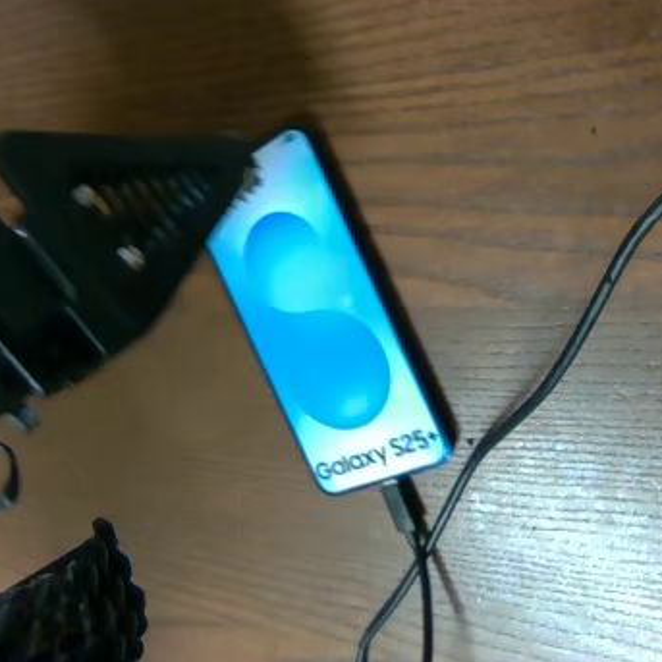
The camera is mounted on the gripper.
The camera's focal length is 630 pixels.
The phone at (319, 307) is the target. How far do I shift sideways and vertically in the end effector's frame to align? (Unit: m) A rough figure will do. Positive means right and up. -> -0.05, -0.03
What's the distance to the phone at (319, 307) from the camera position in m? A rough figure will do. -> 0.27
